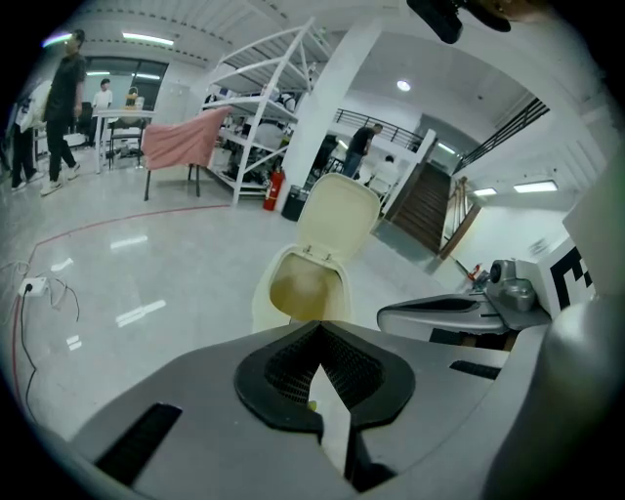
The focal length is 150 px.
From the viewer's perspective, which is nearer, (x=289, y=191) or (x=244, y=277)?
(x=244, y=277)

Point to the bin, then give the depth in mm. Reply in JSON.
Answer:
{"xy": [262, 306], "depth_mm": 246}

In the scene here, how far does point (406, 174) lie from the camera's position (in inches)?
90.48

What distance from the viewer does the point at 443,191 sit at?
11.548 ft

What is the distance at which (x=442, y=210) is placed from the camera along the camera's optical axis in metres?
3.014

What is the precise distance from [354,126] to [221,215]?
7005mm

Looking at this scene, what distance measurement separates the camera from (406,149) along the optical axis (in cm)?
460.0

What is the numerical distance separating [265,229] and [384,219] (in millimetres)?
2205

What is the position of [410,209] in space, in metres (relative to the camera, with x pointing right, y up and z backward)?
(2.105, 0.892, -2.882)

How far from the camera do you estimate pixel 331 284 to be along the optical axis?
47.6 cm

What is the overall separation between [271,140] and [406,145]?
6.256 m

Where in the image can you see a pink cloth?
(182, 137)

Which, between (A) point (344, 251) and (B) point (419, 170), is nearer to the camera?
(A) point (344, 251)

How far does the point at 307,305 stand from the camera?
0.548 m

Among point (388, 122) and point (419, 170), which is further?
point (388, 122)

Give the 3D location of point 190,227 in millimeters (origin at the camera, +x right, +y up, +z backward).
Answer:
(-822, 149, -800)

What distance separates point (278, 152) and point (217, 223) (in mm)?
948

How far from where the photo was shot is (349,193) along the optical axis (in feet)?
1.126

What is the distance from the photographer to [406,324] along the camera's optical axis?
0.104 m
